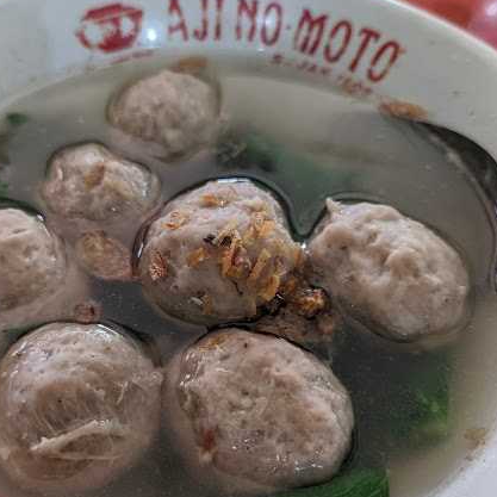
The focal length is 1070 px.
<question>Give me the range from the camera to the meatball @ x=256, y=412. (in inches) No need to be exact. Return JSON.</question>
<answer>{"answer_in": 8}</answer>
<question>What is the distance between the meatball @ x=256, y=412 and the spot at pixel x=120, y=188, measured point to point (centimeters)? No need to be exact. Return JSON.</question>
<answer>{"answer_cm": 7}</answer>
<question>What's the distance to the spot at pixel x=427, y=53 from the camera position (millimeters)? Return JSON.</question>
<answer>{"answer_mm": 272}</answer>
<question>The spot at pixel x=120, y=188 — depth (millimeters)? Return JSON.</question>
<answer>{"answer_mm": 257}</answer>
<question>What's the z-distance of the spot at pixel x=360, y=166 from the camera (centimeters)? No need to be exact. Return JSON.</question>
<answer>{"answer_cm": 28}</answer>
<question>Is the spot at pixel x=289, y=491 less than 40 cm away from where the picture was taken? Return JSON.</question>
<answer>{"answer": true}</answer>
